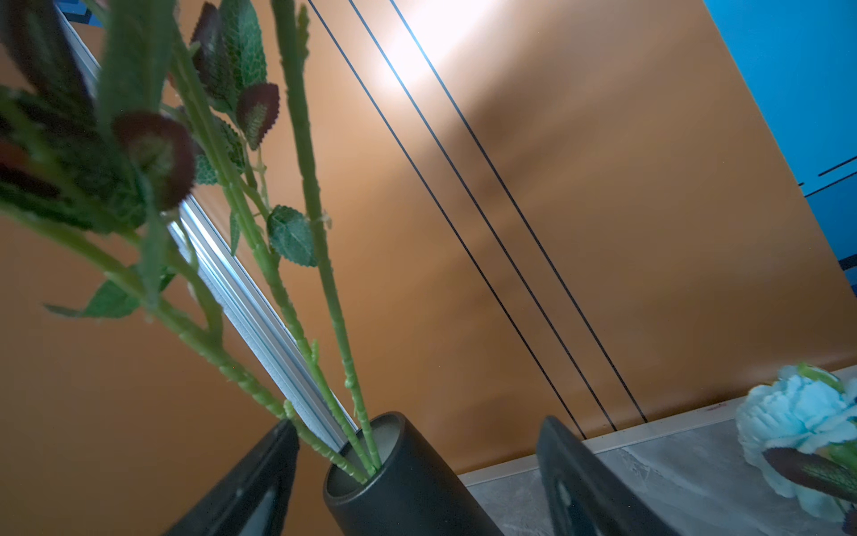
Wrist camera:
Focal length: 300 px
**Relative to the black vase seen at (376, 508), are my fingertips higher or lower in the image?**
higher

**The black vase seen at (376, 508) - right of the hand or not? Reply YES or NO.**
NO

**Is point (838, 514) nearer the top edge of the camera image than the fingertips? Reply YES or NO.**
NO

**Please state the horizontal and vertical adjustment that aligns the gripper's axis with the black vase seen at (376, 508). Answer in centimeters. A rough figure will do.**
left: 3 centimeters; down: 12 centimeters

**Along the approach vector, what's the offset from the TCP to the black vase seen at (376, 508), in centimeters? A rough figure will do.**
~4 centimeters

